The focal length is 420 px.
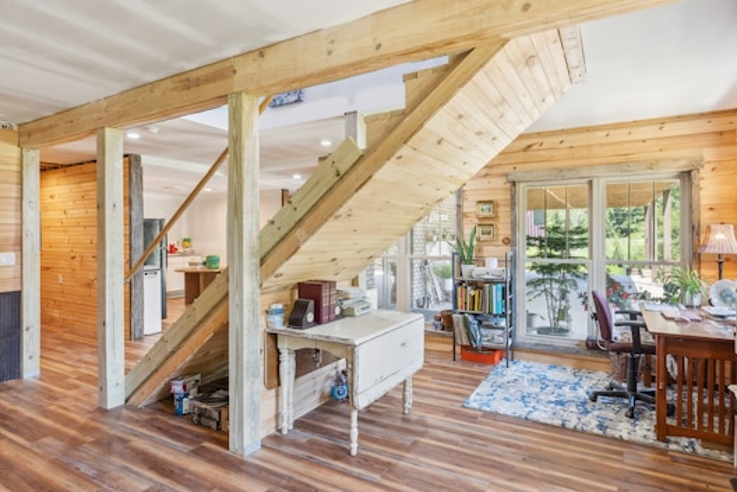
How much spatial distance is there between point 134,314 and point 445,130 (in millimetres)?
4829

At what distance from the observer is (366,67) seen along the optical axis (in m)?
2.13

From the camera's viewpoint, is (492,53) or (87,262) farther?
(87,262)

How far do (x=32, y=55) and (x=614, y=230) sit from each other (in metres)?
4.90

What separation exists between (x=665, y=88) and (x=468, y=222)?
7.53ft

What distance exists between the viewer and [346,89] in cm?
336

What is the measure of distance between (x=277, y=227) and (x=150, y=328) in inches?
160

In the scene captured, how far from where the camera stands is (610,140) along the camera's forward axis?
4.16 m

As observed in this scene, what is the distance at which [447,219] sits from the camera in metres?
5.20

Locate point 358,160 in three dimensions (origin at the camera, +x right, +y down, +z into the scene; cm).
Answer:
(-5, -46, 230)

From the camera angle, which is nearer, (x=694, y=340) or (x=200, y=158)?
(x=694, y=340)

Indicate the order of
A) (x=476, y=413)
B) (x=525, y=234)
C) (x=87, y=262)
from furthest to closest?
(x=87, y=262)
(x=525, y=234)
(x=476, y=413)

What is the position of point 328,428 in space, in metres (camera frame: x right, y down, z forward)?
(-0.26, 1.24, 2.92)

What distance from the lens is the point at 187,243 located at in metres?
9.30

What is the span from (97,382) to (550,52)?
4454 mm

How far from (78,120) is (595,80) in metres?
3.99

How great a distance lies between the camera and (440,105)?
1.97 metres

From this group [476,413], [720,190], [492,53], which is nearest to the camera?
[492,53]

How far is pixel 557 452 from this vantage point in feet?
8.24

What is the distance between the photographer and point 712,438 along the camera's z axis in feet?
8.11

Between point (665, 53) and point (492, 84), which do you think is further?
point (665, 53)

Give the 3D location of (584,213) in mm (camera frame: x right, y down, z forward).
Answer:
(2312, -346, 4398)

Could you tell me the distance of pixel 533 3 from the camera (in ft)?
5.30
